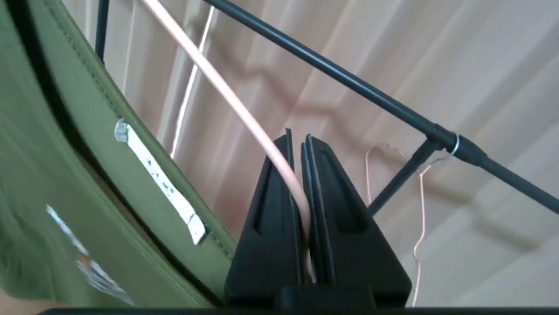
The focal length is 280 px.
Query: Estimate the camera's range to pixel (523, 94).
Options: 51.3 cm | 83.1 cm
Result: 51.3 cm
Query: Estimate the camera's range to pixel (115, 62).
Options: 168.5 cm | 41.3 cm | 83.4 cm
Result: 83.4 cm
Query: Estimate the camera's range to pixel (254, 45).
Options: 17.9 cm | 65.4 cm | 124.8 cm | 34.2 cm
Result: 65.4 cm
